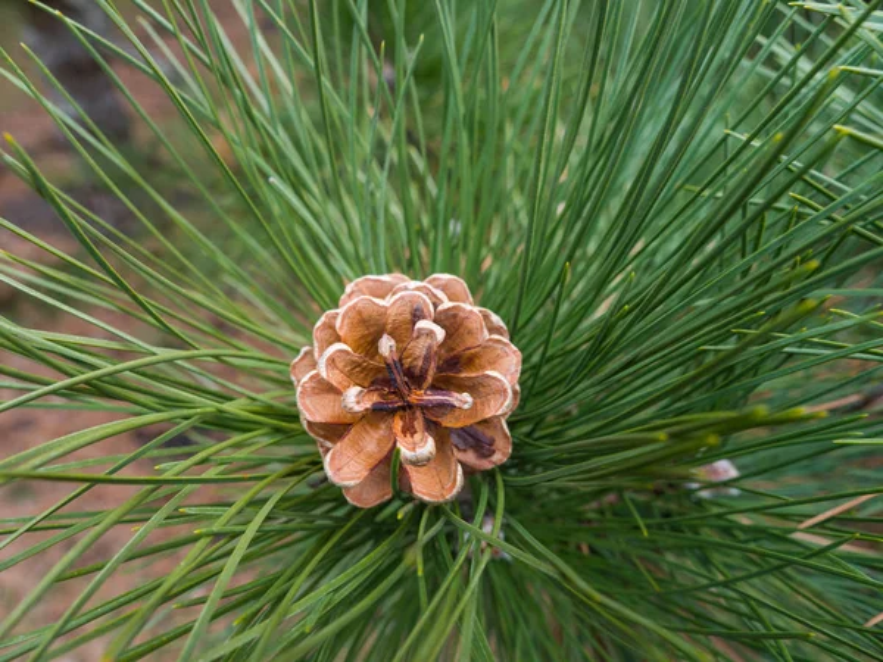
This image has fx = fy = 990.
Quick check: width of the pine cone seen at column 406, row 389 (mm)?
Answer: 56 millimetres
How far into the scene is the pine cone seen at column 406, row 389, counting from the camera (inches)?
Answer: 8.7 inches
